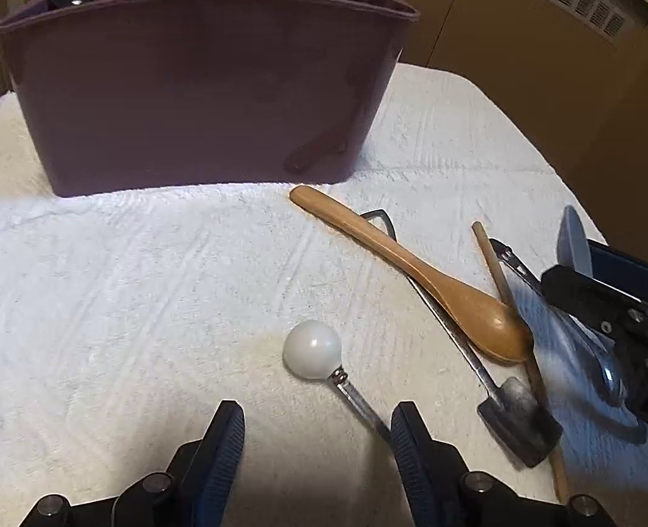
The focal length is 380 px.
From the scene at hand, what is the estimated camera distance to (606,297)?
115 millimetres

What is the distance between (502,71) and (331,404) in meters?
0.74

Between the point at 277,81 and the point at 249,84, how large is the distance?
0.041ft

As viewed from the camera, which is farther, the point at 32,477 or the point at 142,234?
the point at 142,234

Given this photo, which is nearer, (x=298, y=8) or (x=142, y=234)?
(x=298, y=8)

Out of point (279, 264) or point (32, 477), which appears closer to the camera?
point (32, 477)

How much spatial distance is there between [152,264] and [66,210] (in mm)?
67

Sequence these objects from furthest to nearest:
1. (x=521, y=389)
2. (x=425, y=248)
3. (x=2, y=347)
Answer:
(x=425, y=248) → (x=521, y=389) → (x=2, y=347)

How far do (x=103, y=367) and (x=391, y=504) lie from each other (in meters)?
0.12

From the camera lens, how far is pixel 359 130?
19.1cm

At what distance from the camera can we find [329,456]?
0.13 meters

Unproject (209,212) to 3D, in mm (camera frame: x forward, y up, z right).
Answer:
(182, 27, -57)

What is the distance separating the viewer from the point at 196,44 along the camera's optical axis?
129 millimetres

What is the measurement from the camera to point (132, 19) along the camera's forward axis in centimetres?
11.0

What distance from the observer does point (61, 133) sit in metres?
0.14

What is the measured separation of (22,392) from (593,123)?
3.146ft

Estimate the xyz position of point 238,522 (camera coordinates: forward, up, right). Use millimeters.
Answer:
(105, -88, -30)

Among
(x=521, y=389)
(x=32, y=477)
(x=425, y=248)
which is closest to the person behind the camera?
(x=32, y=477)

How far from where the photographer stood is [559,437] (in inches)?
5.43

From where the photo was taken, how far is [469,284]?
0.19 m

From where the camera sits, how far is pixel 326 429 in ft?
0.43

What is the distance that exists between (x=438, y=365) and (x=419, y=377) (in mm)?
12

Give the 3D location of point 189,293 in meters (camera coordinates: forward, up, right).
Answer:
(0.154, -0.012, -0.057)
